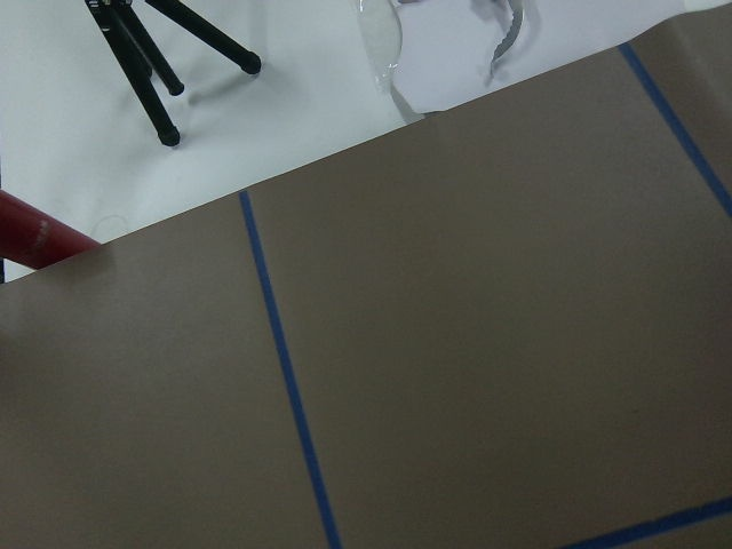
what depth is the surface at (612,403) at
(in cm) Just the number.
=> 40.5
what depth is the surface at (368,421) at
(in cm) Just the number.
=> 43.5
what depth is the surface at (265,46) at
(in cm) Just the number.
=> 74.0
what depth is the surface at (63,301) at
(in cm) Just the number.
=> 53.2
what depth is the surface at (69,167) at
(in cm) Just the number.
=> 74.6
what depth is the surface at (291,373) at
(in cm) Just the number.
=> 46.2
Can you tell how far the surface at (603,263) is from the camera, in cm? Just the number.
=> 44.3
